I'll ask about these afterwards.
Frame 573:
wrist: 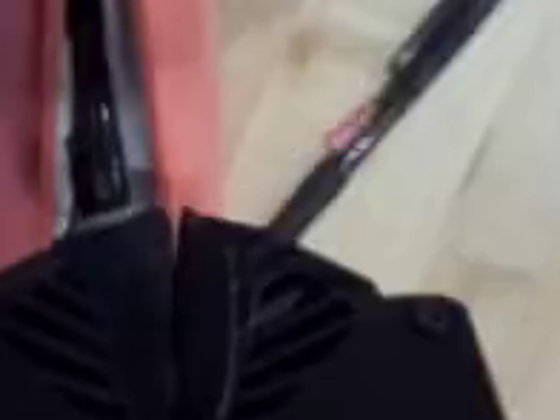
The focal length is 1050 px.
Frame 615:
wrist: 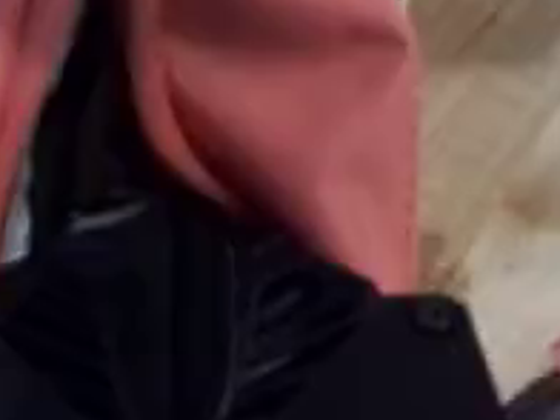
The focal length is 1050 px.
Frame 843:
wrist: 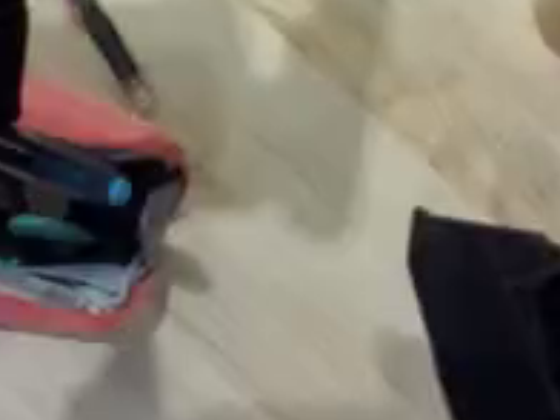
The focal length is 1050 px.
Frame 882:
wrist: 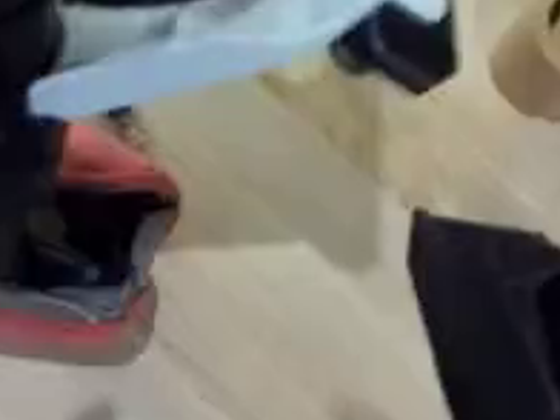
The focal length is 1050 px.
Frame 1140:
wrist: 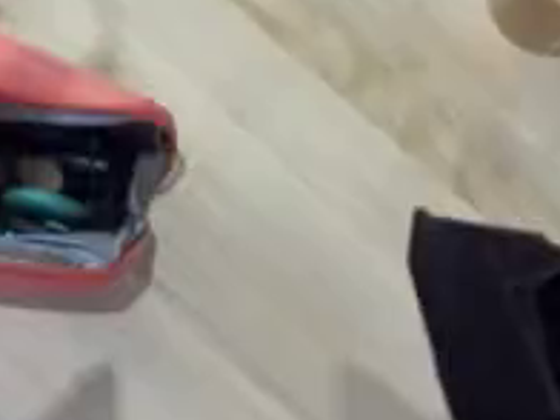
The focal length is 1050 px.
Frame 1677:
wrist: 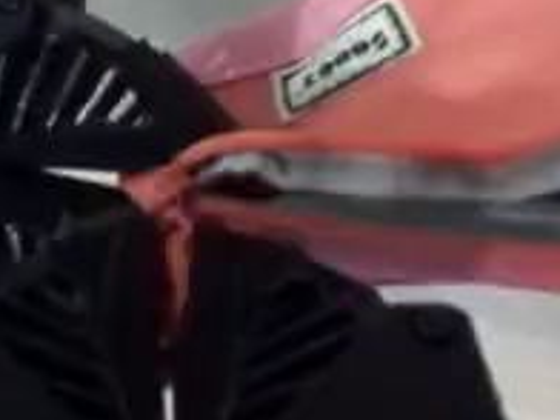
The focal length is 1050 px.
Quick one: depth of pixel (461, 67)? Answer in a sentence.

It's roughly 23.6 centimetres from the lens.

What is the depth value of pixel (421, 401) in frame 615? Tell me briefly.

Roughly 13.7 centimetres from the viewpoint.

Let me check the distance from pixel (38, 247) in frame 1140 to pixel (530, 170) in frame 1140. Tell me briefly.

~25.3 centimetres

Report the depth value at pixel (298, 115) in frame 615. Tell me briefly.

18.1 centimetres from the camera.

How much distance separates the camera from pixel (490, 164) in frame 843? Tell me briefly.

Roughly 50.5 centimetres from the viewpoint.

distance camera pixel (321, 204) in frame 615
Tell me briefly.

About 18.0 centimetres.

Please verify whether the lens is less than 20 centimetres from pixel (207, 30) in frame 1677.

No.

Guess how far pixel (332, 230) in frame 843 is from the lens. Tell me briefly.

Depth: 49.3 centimetres.

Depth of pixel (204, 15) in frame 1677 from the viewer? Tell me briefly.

Close to 35.8 centimetres.

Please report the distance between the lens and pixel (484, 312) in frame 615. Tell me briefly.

Somewhere near 25.4 centimetres.

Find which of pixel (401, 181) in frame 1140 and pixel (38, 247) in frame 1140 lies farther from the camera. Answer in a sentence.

I'd go with pixel (401, 181) in frame 1140.

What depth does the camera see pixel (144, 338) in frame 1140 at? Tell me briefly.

49.5 centimetres.

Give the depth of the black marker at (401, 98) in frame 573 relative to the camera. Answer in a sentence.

It's about 38.7 centimetres away.

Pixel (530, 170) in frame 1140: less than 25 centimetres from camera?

No.

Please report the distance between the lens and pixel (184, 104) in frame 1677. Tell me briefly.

22.4 centimetres or so.

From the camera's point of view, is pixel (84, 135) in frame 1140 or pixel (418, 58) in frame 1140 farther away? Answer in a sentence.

That would be pixel (418, 58) in frame 1140.

